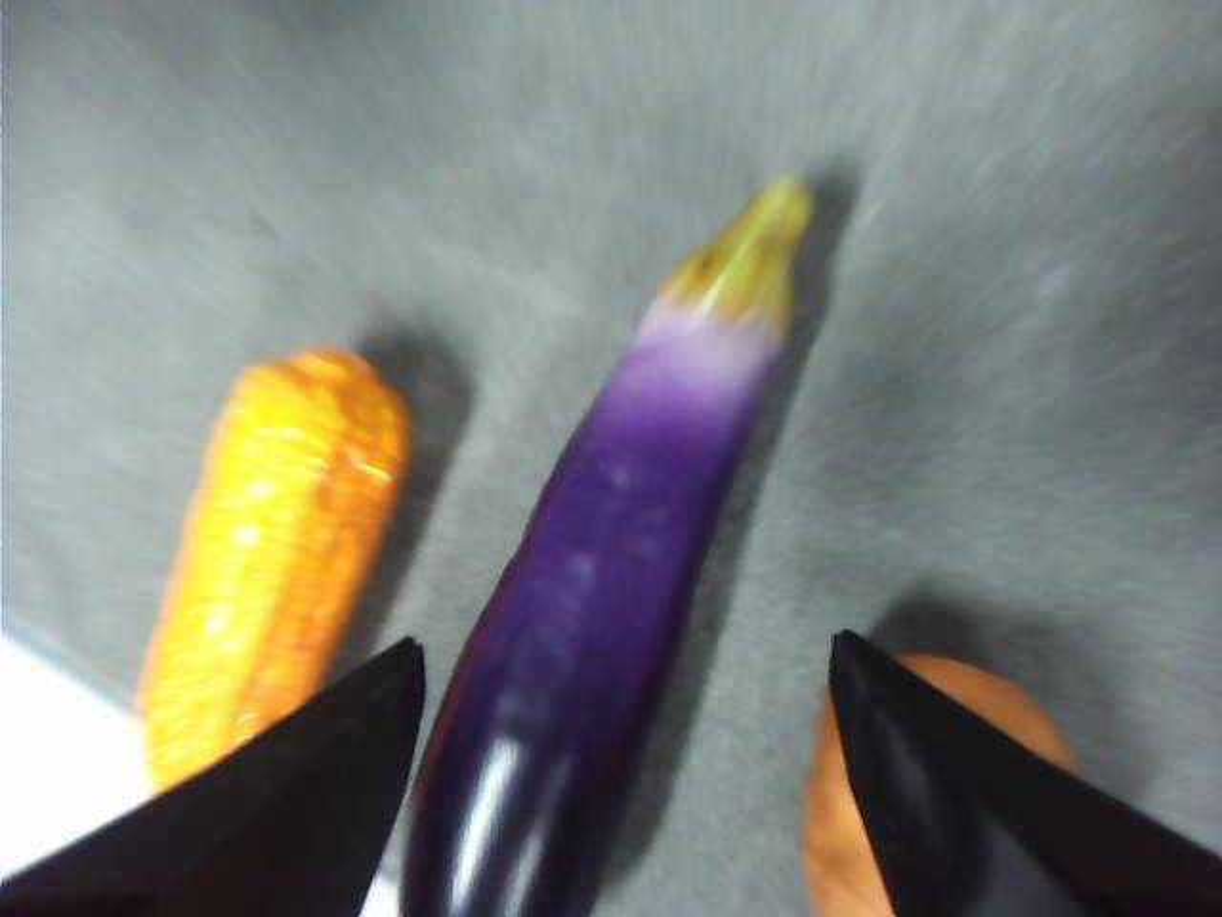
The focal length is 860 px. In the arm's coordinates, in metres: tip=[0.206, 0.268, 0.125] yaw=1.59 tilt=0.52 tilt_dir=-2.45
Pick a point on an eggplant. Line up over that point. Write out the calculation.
Eggplant: at (611, 556)
Going straight down, the gripper lands at: (762, 585)
Offset right in the picture ~ -0.024 m
Offset up in the picture ~ 0.009 m
Picture right, in the arm's axes = (cos(yaw), sin(yaw)) = (cos(1.59), sin(1.59)) = (-0.019, 1.000)
Picture up, in the arm's axes = (-sin(yaw), cos(yaw)) = (-1.000, -0.019)
Move = offset right * picture right + offset up * picture up = -0.024 * (-0.019, 1.000) + 0.009 * (-1.000, -0.019) = (-0.009, -0.024) m
New position = tip + move = (0.206, 0.268) + (-0.009, -0.024) = (0.197, 0.244) m
Length of the move = sqrt((-0.009)**2 + (-0.024)**2) = 0.026 m
Lined up to begin with (within 0.02 m)? 0.026 >= 0.02, so no
